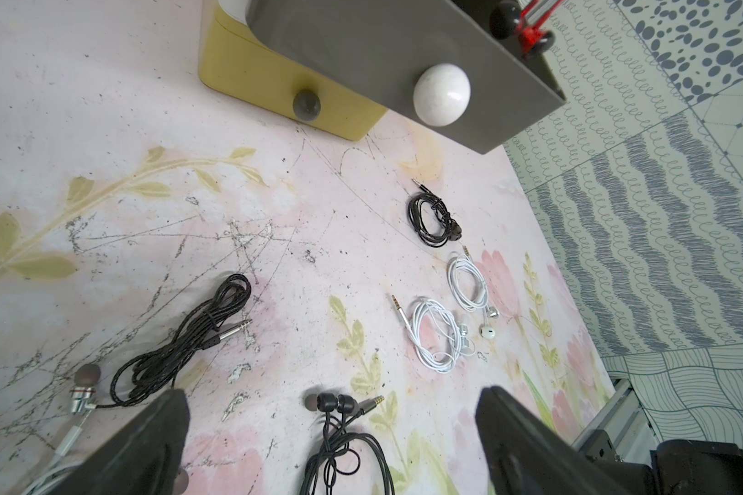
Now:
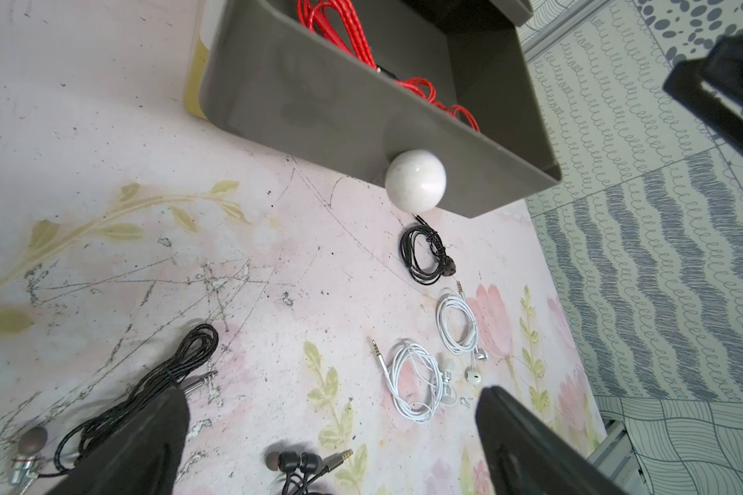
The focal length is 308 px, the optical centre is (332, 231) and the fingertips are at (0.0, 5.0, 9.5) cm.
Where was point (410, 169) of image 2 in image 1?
[440, 76]
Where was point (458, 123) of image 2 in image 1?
[479, 29]
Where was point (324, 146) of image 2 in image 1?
[361, 59]
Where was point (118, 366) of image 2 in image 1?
[159, 312]
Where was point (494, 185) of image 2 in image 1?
[510, 100]
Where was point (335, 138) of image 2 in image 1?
[372, 47]
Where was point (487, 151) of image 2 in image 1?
[504, 62]
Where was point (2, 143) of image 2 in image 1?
[35, 105]
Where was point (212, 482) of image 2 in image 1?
[256, 422]
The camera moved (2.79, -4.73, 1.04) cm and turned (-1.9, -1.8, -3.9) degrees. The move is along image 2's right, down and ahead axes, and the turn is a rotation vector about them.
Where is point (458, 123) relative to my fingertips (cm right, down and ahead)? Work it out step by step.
In image 1: (479, 29)
Lens distortion: small
Without the rotation = (479, 29) rotated by (1.9, 1.8, 3.9) degrees = (509, 22)
Disparity in y = 22 − 123 = -101 px
Pixels from centre = 22 − 231 = -209 px
Depth = (focal length × move down − pixels from centre × move ahead) ÷ disparity = (308 × (-4.73) − (-209) × 1.04) ÷ (-101) = (-1456.84 − (-217.36)) ÷ (-101) = -1239.48 ÷ (-101) = 12.3 cm
Right of the camera ≈ 5.0 cm
Down from the camera ≈ -4.0 cm
From the fingertips = (right, down, depth) − fingertips = (5.0, -4.0, 12.3) − (0.0, 5.0, 9.5) = (5.0, -9.0, 2.8) cm
Between the fingers? no
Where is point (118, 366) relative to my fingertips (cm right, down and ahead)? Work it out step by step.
In image 1: (159, 312)
Lens distortion: small
Without the rotation = (159, 312) rotated by (1.9, 1.8, 3.9) degrees = (168, 289)
Disparity in y = 289 − 366 = -77 px
Pixels from centre = 289 − 231 = 58 px
Depth = (focal length × move down − pixels from centre × move ahead) ÷ disparity = (308 × (-4.73) − 58 × 1.04) ÷ (-77) = (-1456.84 − 60.32) ÷ (-77) = -1517.16 ÷ (-77) = 19.7 cm
Right of the camera ≈ -13.7 cm
Down from the camera ≈ 8.1 cm
From the fingertips = (right, down, depth) − fingertips = (-13.7, 8.1, 19.7) − (0.0, 5.0, 9.5) = (-13.7, 3.1, 10.2) cm
Between the fingers? no
